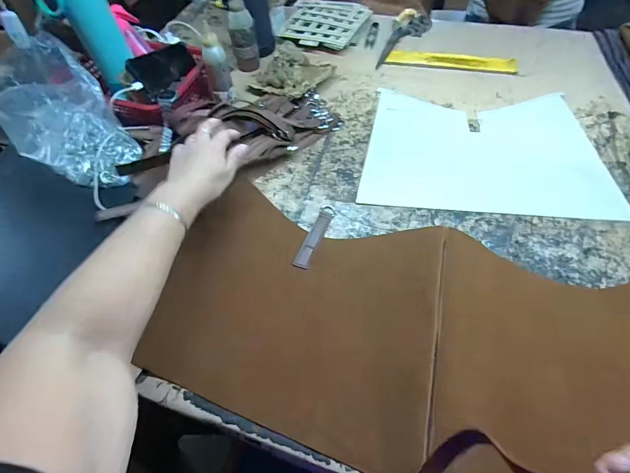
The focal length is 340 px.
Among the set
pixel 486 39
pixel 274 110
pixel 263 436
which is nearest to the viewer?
pixel 263 436

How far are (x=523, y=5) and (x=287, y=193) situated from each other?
2.993 ft

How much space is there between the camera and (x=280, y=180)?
1.880ft

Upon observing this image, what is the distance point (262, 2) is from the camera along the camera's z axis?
29.50 inches

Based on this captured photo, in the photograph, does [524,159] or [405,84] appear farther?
[405,84]

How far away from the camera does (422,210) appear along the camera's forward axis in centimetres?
52.0

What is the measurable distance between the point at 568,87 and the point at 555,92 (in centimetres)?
4.6

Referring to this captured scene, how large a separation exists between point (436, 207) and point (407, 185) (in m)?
0.059

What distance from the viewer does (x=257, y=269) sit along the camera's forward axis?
51.4 centimetres

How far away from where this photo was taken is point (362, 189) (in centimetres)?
54.5

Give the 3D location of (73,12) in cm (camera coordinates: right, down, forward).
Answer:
(-41.2, -38.1, 58.5)

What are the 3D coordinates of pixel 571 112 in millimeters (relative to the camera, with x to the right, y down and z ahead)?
(465, -225, 625)

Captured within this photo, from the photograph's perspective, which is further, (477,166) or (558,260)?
(477,166)

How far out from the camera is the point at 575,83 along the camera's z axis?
27.02 inches

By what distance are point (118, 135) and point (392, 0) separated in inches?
46.10

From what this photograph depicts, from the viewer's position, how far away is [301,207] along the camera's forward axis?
0.535 metres

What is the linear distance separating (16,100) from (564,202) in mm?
908

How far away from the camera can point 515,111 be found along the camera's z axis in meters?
0.630

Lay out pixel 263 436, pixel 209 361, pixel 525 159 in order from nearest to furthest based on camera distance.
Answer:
pixel 263 436
pixel 209 361
pixel 525 159

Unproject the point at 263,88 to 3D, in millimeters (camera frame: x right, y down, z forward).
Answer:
(-105, -301, 698)

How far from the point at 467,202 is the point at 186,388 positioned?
467mm

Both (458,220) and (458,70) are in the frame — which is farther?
(458,70)

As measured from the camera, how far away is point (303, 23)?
820 mm
